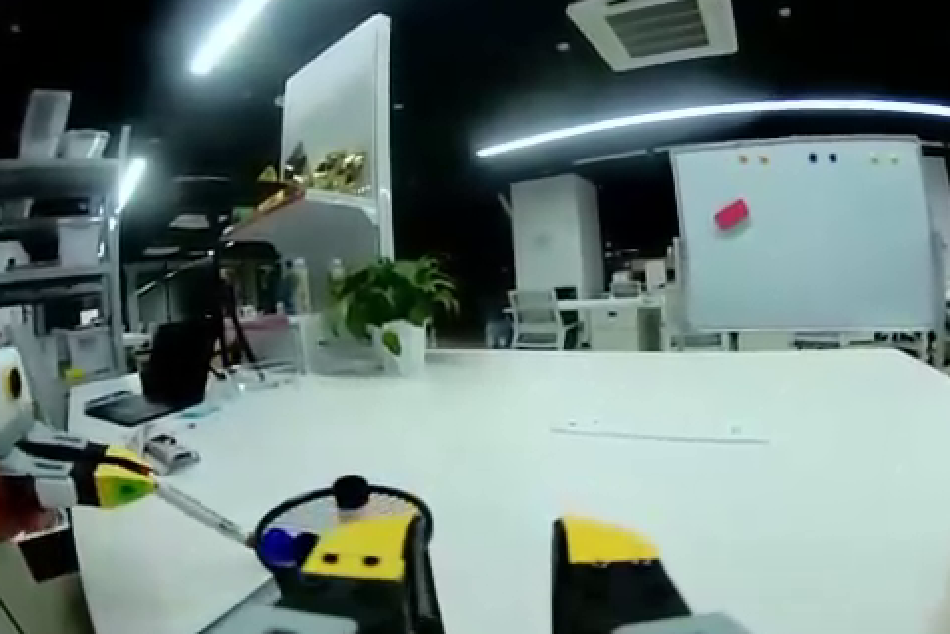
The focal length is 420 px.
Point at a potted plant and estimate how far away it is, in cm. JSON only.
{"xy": [389, 298], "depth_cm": 100.8}
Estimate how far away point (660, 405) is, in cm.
62.1
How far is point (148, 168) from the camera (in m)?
3.260
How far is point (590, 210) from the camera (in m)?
6.080
